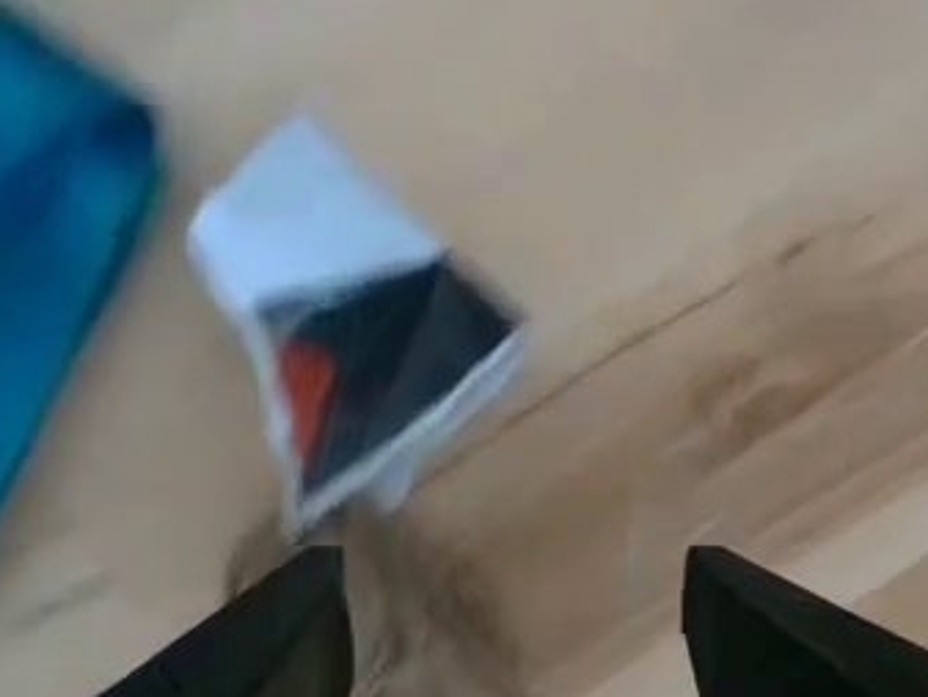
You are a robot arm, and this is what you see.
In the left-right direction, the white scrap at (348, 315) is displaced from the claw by 0.03 metres left.
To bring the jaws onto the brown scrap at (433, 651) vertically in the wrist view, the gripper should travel 0.06 metres down.
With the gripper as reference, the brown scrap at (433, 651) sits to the left.
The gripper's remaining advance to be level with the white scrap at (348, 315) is 0.08 metres.
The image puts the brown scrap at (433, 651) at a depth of 0.20 metres.
